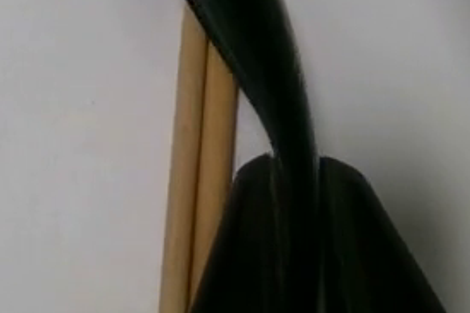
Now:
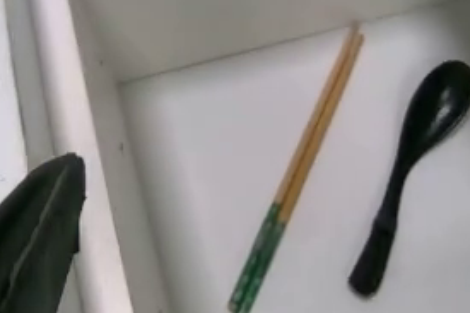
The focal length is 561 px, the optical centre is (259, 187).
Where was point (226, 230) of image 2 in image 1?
out of view
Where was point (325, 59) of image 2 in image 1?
out of view
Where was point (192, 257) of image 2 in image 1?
out of view
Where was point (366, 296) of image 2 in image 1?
out of view
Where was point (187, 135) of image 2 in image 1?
out of view
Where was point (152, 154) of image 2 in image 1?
out of view
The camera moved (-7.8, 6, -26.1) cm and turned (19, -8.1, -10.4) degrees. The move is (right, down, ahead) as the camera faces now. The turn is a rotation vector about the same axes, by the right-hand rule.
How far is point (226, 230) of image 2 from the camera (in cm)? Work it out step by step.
Match in image 1: out of view, so can't triangulate
Depth ≈ 36.8 cm
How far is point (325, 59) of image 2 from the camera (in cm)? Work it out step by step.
Match in image 1: out of view, so can't triangulate
Depth ≈ 41.7 cm
